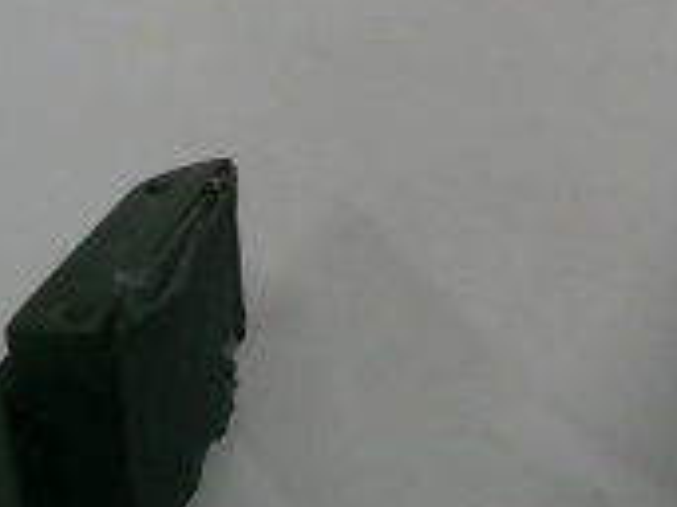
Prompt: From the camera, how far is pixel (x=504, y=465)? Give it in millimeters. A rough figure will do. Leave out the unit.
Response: 99

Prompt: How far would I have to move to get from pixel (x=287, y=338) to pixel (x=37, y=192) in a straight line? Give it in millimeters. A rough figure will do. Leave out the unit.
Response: 41

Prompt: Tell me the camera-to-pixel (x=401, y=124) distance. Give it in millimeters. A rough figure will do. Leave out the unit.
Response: 118

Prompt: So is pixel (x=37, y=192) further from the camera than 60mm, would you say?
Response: Yes.

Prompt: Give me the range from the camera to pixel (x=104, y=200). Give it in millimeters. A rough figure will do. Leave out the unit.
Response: 119

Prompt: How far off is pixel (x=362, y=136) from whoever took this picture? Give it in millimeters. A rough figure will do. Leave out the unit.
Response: 118

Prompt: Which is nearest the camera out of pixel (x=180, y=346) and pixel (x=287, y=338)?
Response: pixel (x=180, y=346)

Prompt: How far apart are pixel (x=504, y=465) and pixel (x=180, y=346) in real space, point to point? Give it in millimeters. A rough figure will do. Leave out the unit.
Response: 44

